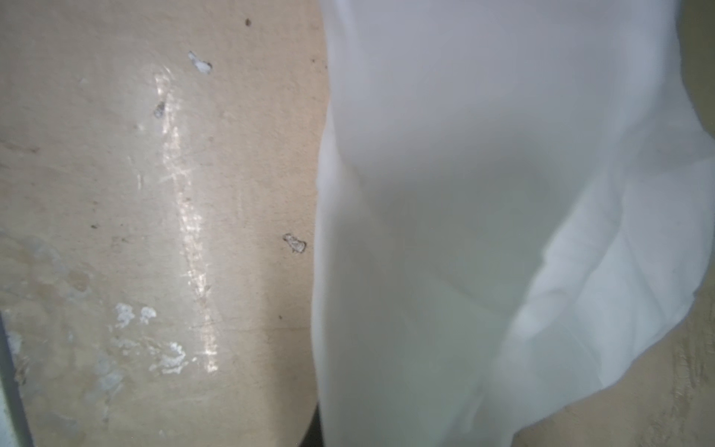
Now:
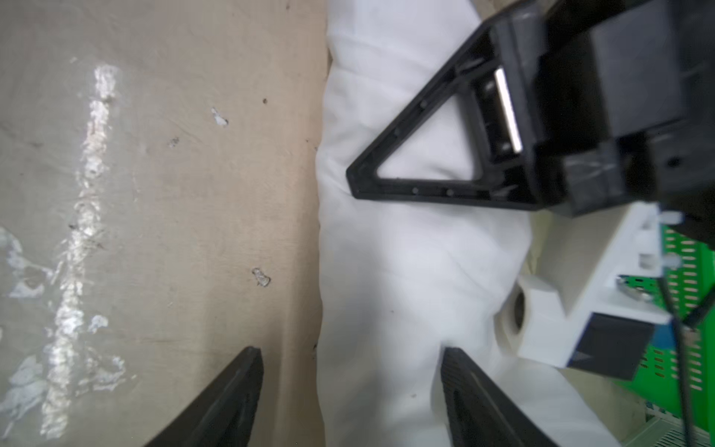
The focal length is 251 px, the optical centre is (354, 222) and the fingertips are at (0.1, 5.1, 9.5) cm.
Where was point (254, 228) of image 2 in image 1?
[274, 189]
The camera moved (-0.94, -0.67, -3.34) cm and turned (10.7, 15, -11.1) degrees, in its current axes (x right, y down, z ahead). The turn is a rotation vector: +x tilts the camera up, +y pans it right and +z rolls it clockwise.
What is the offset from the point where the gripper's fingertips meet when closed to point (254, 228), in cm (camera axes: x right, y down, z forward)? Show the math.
Same point in image 1: (274, 189)
Lens distortion: small
Corrected for the turn = (274, 189) rotated by (-10.7, -15, 11.1) degrees = (200, 212)
Parallax in x = 200 - 254 = -54 px
Pixels from centre = 200 - 354 = -154 px
Depth = (focal length * move right - pixels from centre * move ahead) / parallax = (251 * (-0.94) - (-154) * (-3.34)) / (-54) = (-235.94 - 514.36) / (-54) = -750.3 / (-54) = 13.9 cm
Right of the camera = (x - centre x) * depth / focal length = (254 - 354) * 13.9 / 251 = -5.5 cm
Down from the camera = (y - centre y) * depth / focal length = (228 - 222) * 13.9 / 251 = 0.3 cm
From the fingertips = (right, down, depth) - fingertips = (-5.5, 0.3, 13.9) - (0.1, 5.1, 9.5) = (-5.6, -4.8, 4.4) cm
Is that point where the fingertips would close? no
